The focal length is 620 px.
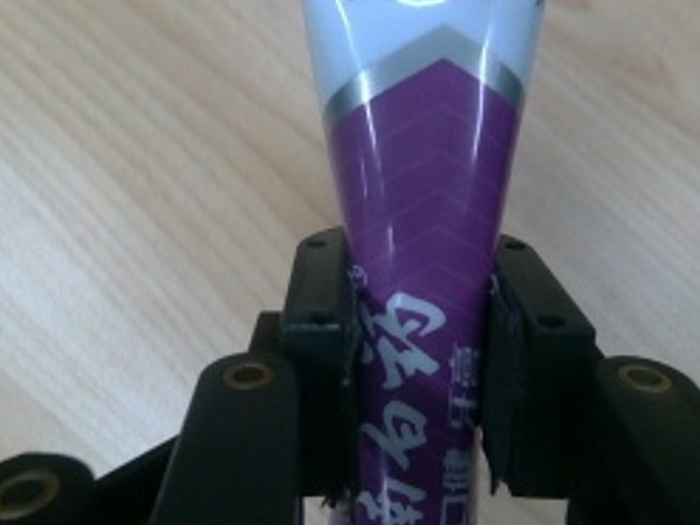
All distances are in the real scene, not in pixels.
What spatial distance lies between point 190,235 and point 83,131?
0.048 m

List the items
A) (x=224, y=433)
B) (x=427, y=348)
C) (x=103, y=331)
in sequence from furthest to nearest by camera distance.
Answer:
(x=103, y=331) → (x=427, y=348) → (x=224, y=433)

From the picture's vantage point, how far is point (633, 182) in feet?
0.642

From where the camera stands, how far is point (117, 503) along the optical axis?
64 millimetres

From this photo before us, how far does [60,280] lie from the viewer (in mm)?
188

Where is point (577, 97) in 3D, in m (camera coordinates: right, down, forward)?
(0.074, -0.054, 0.198)

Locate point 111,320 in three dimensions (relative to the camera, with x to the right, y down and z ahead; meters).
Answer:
(-0.073, 0.018, 0.187)

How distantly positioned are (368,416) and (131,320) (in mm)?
121

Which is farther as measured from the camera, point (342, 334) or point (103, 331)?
point (103, 331)

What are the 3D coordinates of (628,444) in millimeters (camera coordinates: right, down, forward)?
(28, 18, 62)

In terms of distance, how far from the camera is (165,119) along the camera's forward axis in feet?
0.634

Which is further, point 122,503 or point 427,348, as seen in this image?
point 427,348

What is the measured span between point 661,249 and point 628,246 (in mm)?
11

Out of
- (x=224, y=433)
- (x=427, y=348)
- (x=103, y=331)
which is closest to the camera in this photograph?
(x=224, y=433)

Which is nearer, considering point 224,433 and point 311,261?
point 224,433

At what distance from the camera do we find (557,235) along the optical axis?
7.62 inches

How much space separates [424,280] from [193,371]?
122 mm

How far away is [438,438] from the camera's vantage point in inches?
3.46

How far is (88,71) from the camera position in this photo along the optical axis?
0.635 feet

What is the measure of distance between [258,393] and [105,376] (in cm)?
13.5

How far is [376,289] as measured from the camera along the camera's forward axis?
85mm

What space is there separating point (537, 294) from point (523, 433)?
0.059 ft

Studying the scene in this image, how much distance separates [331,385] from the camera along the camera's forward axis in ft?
0.253
